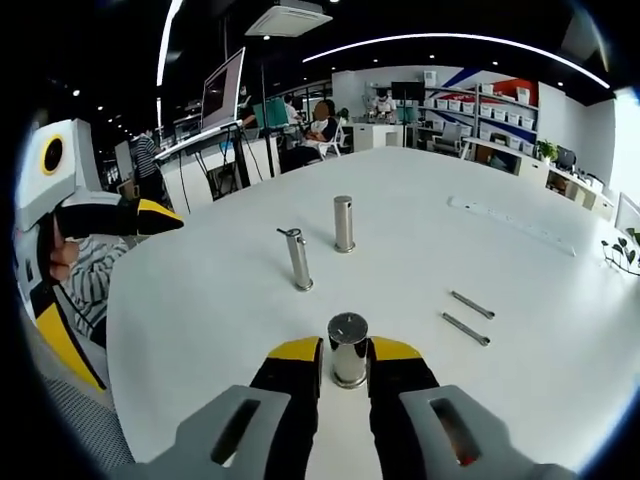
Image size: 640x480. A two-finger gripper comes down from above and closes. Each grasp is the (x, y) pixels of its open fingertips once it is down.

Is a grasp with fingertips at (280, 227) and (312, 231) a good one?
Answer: No

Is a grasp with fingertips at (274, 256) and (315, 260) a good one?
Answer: Yes

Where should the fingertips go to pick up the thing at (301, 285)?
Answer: [[278, 279], [312, 244]]

